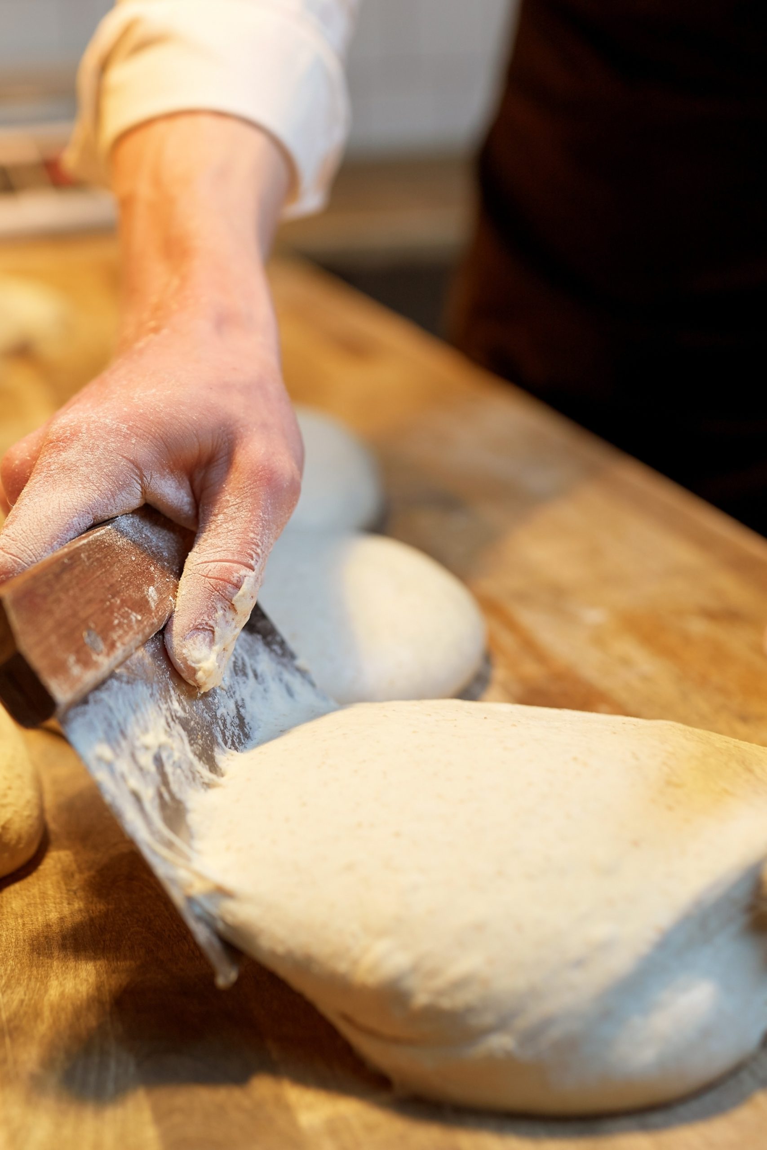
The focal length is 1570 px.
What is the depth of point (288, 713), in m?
0.585
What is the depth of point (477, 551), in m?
0.834
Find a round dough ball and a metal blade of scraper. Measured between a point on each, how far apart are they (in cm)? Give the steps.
Round dough ball: pixel (371, 617), depth ~ 69.7 cm
Metal blade of scraper: pixel (188, 752), depth ~ 53.6 cm
Offset in the image plane ~ 7.4 cm
Depth offset = 69.7 - 53.6 = 16.1 cm
Total distance = sqrt(offset in the image plane**2 + depth offset**2) = sqrt(7.4**2 + 16.1**2) = 17.7 cm
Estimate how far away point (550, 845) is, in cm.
50.0
